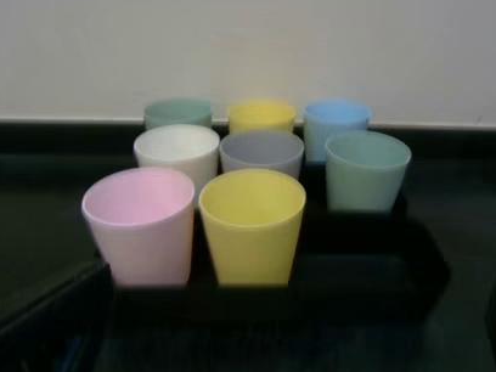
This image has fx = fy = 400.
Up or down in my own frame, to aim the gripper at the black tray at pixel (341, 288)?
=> down
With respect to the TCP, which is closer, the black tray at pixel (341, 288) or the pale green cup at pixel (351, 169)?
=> black tray
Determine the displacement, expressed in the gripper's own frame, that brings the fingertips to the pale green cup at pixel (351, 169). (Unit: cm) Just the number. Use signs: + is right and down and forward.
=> 4.5, 7.1, 22.3
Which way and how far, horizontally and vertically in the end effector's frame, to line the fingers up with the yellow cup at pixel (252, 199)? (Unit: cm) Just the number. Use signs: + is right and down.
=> -3.4, 8.4
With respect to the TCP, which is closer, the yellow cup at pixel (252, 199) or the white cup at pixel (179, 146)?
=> yellow cup
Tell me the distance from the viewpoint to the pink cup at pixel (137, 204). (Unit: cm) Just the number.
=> 29.2
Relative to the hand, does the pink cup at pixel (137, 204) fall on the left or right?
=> left
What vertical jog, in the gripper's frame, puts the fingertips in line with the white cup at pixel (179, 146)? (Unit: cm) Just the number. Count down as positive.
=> 7.4
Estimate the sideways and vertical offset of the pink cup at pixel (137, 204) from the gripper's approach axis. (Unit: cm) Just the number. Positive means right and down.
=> -11.6, 7.9
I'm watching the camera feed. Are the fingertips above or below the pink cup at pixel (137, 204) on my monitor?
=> below
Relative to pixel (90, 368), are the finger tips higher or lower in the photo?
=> higher
